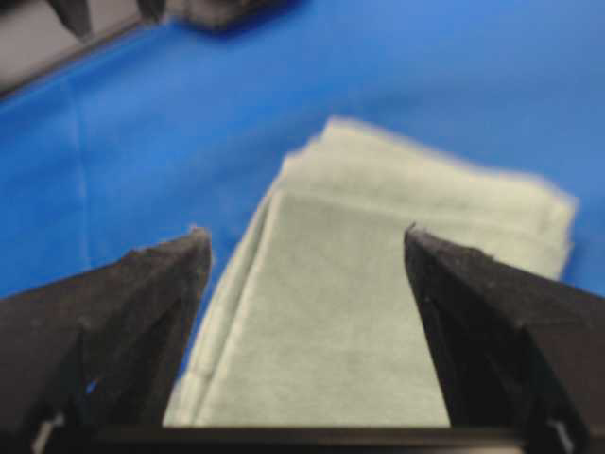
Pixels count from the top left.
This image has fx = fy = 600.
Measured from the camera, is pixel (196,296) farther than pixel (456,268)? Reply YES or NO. YES
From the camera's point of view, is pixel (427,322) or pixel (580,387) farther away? That would be pixel (427,322).
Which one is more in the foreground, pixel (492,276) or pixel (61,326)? Going with pixel (61,326).
